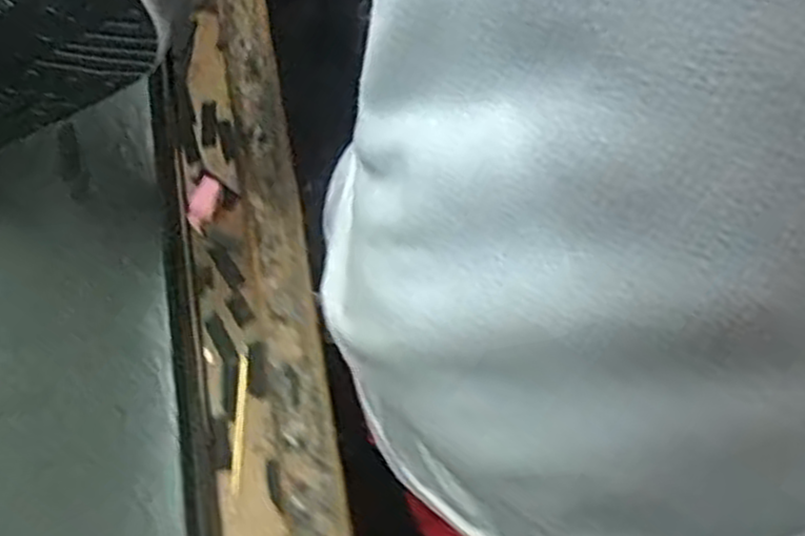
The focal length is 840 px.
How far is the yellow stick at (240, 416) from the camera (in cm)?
53.3
